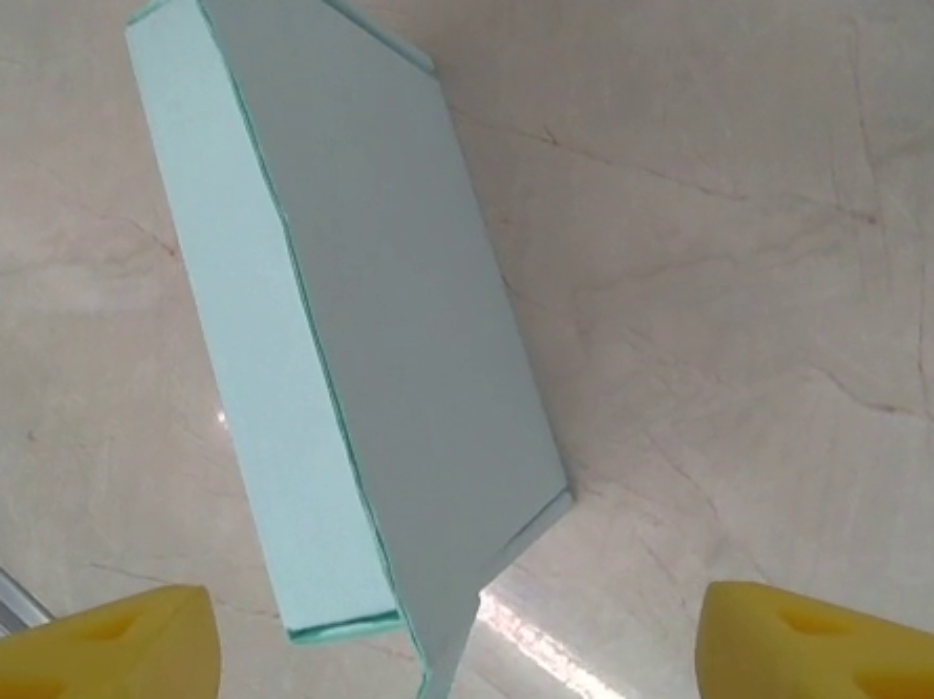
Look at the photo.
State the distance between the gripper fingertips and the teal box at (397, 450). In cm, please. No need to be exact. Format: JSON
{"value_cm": 7}
